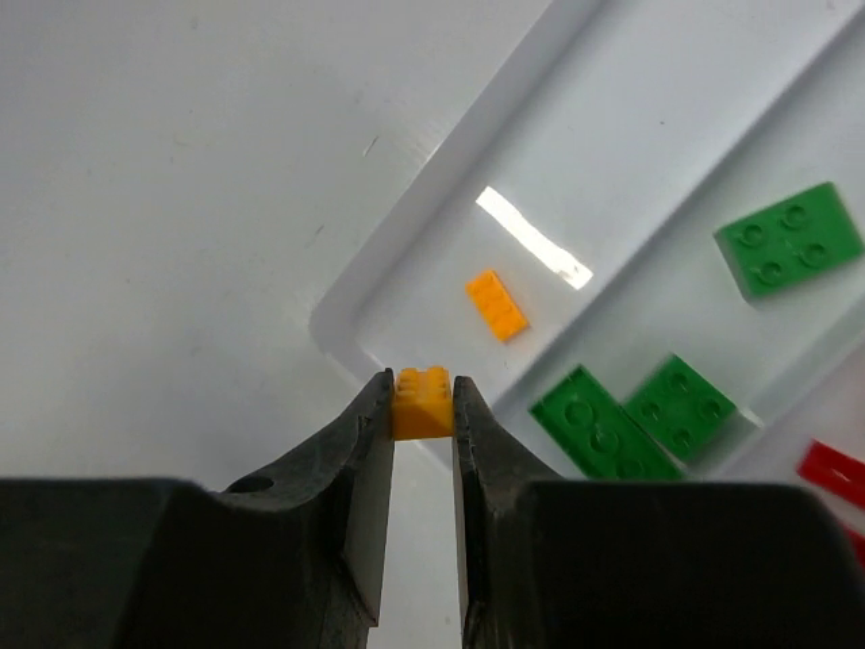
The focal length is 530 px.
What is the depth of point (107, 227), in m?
0.333
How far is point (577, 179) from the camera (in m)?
0.247
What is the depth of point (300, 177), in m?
0.292
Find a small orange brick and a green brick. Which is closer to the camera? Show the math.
Small orange brick: pixel (484, 290), depth ≈ 25.2 cm
Green brick: pixel (803, 235), depth ≈ 20.2 cm
Depths: 20.2 < 25.2
Closer: green brick
